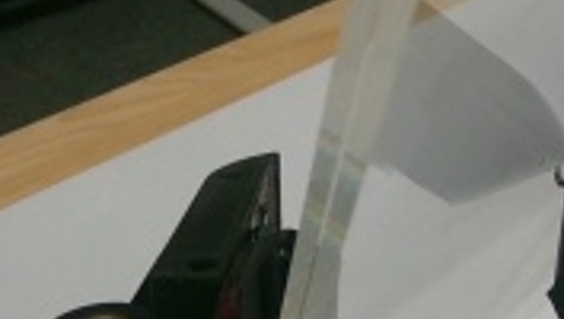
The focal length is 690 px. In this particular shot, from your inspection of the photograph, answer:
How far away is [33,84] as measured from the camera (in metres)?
1.594

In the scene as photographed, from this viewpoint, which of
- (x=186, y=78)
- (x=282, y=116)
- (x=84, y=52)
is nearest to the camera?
(x=282, y=116)

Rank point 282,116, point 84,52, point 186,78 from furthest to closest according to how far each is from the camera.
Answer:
1. point 84,52
2. point 186,78
3. point 282,116

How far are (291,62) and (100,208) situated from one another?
0.581 feet

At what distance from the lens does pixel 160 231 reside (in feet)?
1.016

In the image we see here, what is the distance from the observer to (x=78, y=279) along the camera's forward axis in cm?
29.1

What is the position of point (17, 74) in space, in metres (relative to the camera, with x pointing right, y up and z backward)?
(-0.584, 0.186, -1.627)

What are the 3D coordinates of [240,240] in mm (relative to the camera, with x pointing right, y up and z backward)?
(-5, -10, -82)

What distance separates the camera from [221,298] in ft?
0.241

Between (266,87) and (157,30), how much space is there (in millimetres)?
1390

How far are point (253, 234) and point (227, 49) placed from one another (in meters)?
0.390

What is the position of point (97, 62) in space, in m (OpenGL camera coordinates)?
(-0.418, 0.221, -1.657)

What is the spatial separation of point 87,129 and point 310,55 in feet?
0.485

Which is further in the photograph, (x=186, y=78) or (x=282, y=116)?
(x=186, y=78)

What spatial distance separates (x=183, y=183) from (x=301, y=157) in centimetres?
5.9

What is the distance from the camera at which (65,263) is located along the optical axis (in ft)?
0.977

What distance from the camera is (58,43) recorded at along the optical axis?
5.681 ft

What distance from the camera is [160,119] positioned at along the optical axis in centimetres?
40.7

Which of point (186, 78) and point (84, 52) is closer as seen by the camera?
point (186, 78)

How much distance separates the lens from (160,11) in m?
1.838

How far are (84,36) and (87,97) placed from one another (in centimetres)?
26.8

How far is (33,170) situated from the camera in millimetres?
375
